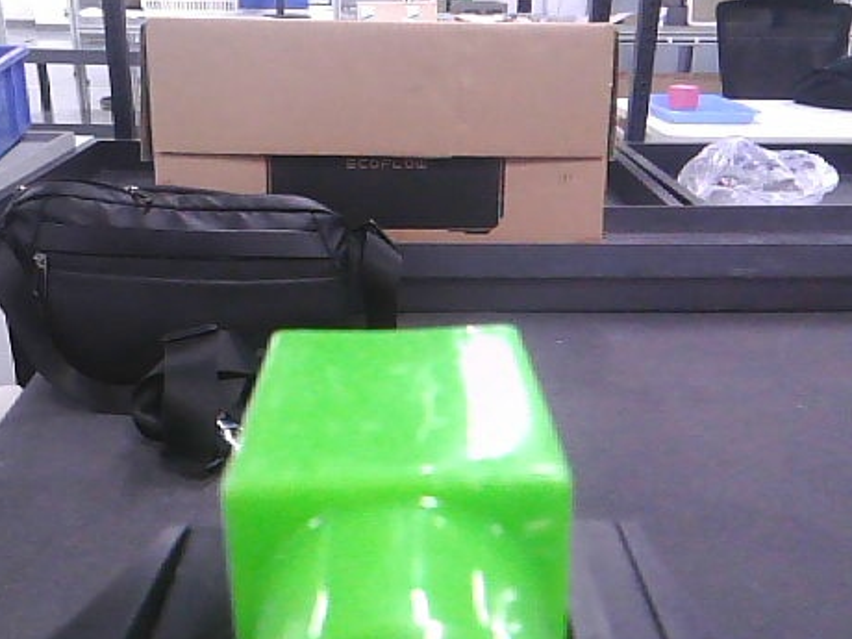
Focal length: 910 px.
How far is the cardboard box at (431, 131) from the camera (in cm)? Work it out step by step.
Real span ≈ 44.4 cm
Edge pixels: (153, 127), (606, 134)
Span in the image = √((606 − 153)² + (134 − 127)²) = 453 px
Depth = focal length × real span / span in the image = 910 × 44.4 / 453 = 89.2 cm
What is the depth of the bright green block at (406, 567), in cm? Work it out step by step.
Real span ≈ 3.1 cm
Edge pixels: (229, 570), (566, 566)
Span in the image = √((566 − 229)² + (570 − 566)²) = 337 px
Depth = focal length × real span / span in the image = 910 × 3.1 / 337 = 8.4 cm
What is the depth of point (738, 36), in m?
2.888
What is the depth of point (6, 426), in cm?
72.7
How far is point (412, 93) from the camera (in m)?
0.883
